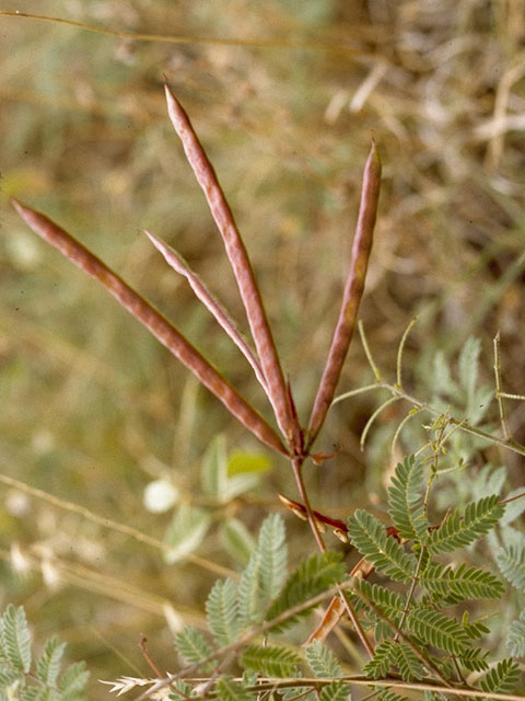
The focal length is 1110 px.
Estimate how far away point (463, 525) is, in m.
0.190
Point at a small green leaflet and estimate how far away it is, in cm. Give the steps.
Pixel: (272, 555)
Edges: (271, 598), (273, 514)
Size in the image = sqrt((273 - 271)**2 + (598 - 514)**2) = 84 px
Real size ~ 1.5 cm
Depth = focal length * real size / size in the image = 1110 * 1.5 / 84 = 19.8 cm
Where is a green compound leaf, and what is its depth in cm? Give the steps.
Pixel: (408, 500)
Edges: (406, 458), (410, 539)
Size in the image = sqrt((410 - 406)**2 + (539 - 458)**2) = 81 px
Real size ~ 1.4 cm
Depth = focal length * real size / size in the image = 1110 * 1.4 / 81 = 19.2 cm
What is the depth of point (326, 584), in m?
0.177
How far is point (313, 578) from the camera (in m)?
0.178
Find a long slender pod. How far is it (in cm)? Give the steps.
Pixel: (237, 268)
Edges: (168, 88), (296, 443)
Size in the image = sqrt((296 - 168)**2 + (443 - 88)**2) = 377 px
Real size ~ 6.5 cm
Depth = focal length * real size / size in the image = 1110 * 6.5 / 377 = 19.1 cm
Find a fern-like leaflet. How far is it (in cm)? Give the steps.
Pixel: (380, 547)
Edges: (350, 516), (410, 578)
Size in the image = sqrt((410 - 350)**2 + (578 - 516)**2) = 86 px
Real size ~ 1.5 cm
Depth = focal length * real size / size in the image = 1110 * 1.5 / 86 = 19.4 cm
